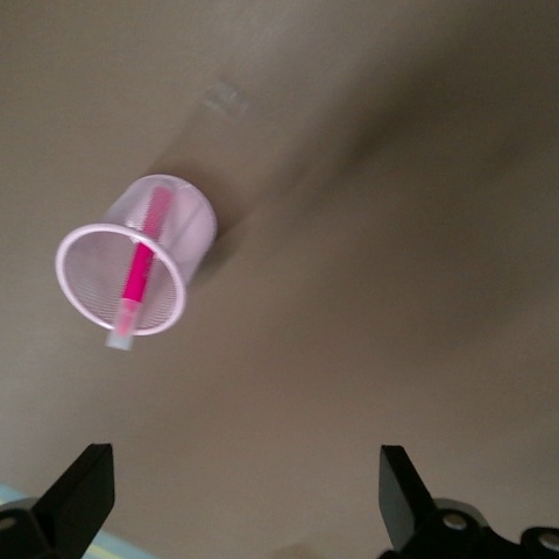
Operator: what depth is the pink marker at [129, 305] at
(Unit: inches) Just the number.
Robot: 12.6
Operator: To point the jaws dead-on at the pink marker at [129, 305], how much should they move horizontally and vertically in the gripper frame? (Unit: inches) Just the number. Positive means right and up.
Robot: [-3.7, 1.3]
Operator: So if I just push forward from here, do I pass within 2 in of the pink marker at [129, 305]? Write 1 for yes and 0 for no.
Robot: 0
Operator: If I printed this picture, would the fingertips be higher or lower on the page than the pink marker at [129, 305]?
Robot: lower
